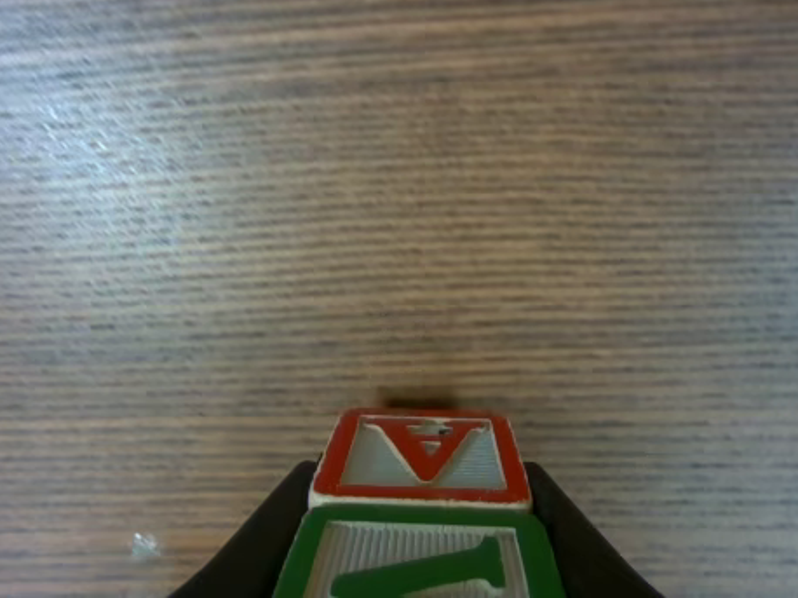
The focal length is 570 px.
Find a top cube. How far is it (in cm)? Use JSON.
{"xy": [408, 457], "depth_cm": 8.5}
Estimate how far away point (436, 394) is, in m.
0.112
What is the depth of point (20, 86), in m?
0.104
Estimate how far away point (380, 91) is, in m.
0.103
